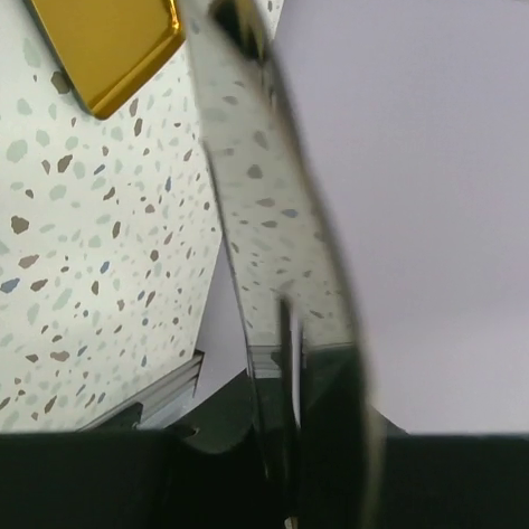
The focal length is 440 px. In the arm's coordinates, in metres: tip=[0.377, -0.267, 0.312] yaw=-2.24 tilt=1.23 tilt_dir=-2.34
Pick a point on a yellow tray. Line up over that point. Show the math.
Yellow tray: pixel (110, 41)
Going straight down, the gripper lands: left of the picture
Error right in the picture ≈ 0.259 m
Error up in the picture ≈ -0.072 m
Picture right, in the arm's axes = (cos(yaw), sin(yaw)) = (cos(-2.24), sin(-2.24)) = (-0.620, -0.784)
Picture up, in the arm's axes = (-sin(yaw), cos(yaw)) = (0.784, -0.620)
Move = error right · picture right + error up · picture up = 0.259 · (-0.620, -0.784) + (-0.072) · (0.784, -0.620) = (-0.217, -0.158) m
Target = tip + move = (0.377, -0.267) + (-0.217, -0.158) = (0.160, -0.425) m
Distance to move = √((-0.217)² + (-0.158)²) = 0.268 m
Lined up to begin with (within 0.02 m)? 0.268 ≥ 0.02, so no
